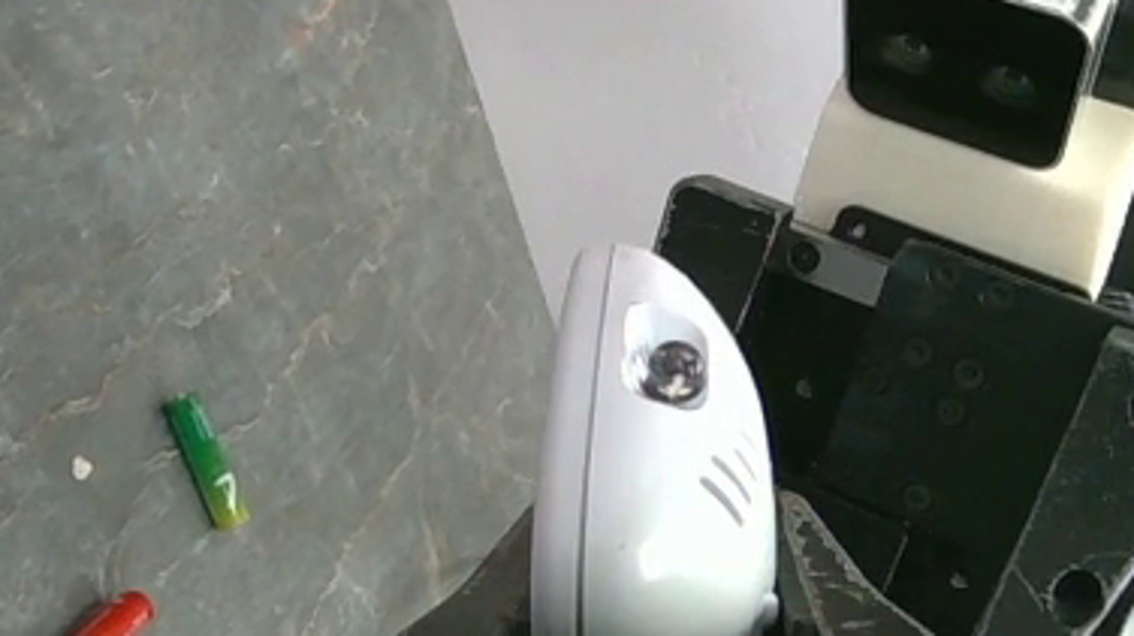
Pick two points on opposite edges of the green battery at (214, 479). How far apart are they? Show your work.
Real span ≈ 4.3 cm
Opposite edges: (179, 400), (235, 526)
Apparent span = sqrt((235 - 179)^2 + (526 - 400)^2) = 138 px
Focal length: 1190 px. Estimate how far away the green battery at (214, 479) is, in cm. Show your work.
Distance from the camera = focal length * real span / apparent span = 1190 * 4.3 / 138 = 37.1 cm
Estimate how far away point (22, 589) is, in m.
0.284
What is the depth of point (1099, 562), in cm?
18.8
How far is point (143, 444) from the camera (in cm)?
34.2
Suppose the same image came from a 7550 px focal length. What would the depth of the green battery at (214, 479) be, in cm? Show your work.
Distance from the camera = focal length * real span / apparent span = 7550 * 4.3 / 138 = 235.3 cm
